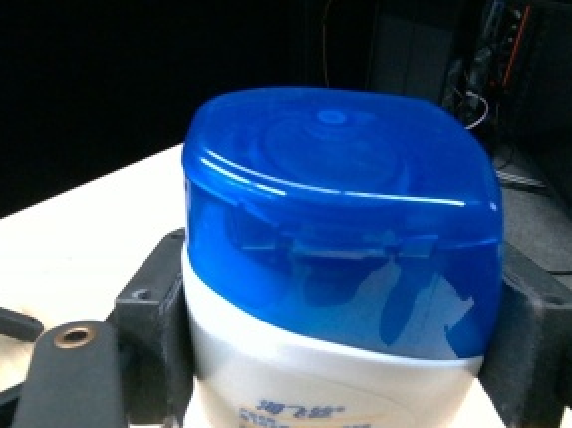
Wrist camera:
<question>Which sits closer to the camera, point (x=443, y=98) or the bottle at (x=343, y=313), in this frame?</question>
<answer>the bottle at (x=343, y=313)</answer>
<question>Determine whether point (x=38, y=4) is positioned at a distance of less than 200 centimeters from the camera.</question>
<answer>yes</answer>
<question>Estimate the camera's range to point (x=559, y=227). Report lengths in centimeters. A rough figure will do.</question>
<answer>140 centimeters</answer>
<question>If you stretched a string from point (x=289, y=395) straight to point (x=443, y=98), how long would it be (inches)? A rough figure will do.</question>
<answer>51 inches</answer>
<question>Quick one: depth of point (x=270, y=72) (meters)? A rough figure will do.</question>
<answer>1.20 meters</answer>
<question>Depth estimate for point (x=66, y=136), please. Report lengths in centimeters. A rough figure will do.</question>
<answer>91 centimeters</answer>
